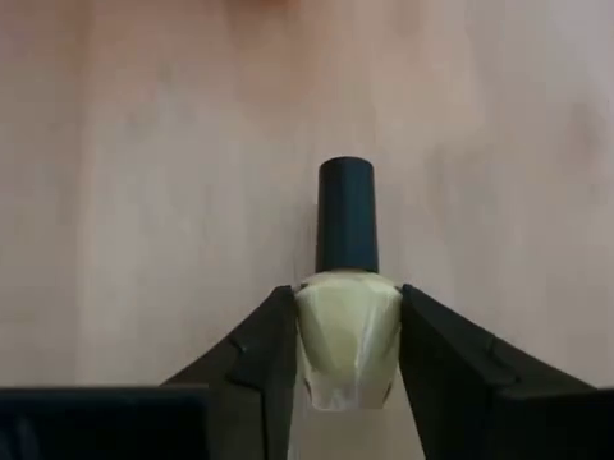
What is the distance between the camera and point <150, 274> (millimeters)?
Answer:
About 113 millimetres
What is the distance between the camera and point <516, 41> (millimeters)?
Answer:
About 163 millimetres
What is the distance between the camera and point <395, 100> (millimeters)?
Answer:
About 145 millimetres
What is the distance between the camera and point <125, 127> (millimeters)?
Answer:
About 127 millimetres
What is the distance between the camera and point <402, 67> (millimeters)?
Answer:
About 150 millimetres
What is the distance between the camera and point <173, 77> (millimeters)?
Answer:
About 135 millimetres
What's the camera depth reading for point <604, 19> (millimeters)?
Answer:
About 174 millimetres
how far is point <395, 100> from point <604, 19> in real life
(Unit: millimeters)
Answer:
About 107 millimetres
